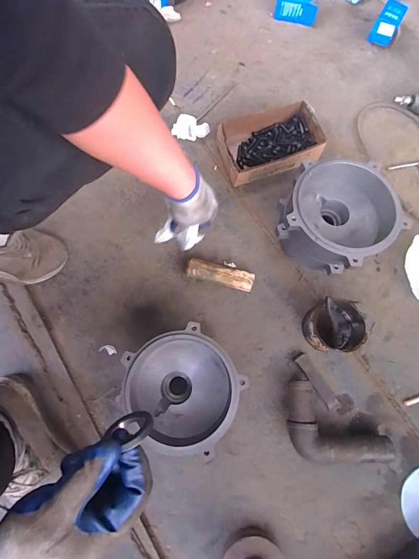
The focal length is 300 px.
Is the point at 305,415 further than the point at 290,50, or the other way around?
the point at 290,50

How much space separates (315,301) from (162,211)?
41.0cm

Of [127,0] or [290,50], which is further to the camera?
[290,50]

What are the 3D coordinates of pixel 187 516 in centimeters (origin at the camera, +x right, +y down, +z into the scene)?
(-4.0, 43.9, 54.8)

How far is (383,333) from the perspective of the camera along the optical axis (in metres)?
0.648

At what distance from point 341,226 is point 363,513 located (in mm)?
540

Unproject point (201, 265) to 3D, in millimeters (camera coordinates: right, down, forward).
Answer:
(-17, -31, 631)

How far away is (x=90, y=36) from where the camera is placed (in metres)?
0.262

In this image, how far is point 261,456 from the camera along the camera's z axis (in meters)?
0.578

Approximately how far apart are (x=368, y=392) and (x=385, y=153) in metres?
0.607

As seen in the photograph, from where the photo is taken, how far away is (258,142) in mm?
743

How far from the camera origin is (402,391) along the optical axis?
0.617 meters

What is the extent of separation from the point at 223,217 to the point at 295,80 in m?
0.477

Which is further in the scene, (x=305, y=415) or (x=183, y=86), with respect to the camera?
(x=183, y=86)

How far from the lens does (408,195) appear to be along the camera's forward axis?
0.740 metres

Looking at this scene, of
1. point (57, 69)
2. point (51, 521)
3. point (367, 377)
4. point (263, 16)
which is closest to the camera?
point (51, 521)

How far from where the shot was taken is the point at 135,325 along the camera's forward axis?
2.089 ft

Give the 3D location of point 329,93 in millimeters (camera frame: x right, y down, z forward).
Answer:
(338, -523, 833)

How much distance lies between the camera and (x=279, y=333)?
64.1cm

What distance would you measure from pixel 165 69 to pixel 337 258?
0.394 metres

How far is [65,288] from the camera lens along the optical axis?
65.8cm

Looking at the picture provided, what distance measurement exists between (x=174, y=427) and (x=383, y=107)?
960 mm

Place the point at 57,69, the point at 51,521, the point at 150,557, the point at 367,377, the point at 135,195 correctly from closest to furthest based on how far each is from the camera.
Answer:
1. the point at 51,521
2. the point at 57,69
3. the point at 150,557
4. the point at 367,377
5. the point at 135,195
